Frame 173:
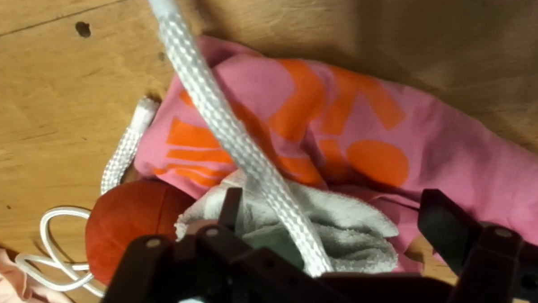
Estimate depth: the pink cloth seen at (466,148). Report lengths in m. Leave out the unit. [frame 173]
0.171

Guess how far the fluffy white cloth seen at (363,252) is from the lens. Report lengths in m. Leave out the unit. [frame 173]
0.182

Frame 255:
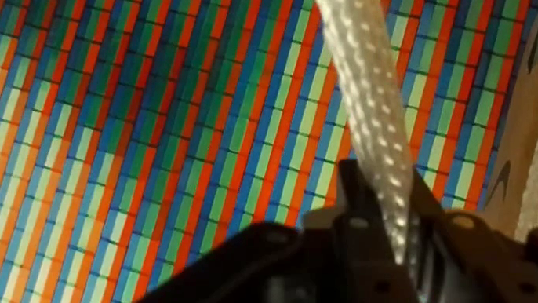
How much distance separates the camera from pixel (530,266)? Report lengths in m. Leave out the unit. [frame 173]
0.110

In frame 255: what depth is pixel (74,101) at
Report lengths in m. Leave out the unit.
0.760

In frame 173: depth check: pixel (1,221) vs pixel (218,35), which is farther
pixel (1,221)

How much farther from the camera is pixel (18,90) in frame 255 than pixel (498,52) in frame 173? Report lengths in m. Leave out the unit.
0.621

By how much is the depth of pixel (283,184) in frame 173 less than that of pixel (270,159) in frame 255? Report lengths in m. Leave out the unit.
0.554

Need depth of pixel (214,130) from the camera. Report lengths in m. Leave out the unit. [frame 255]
0.727

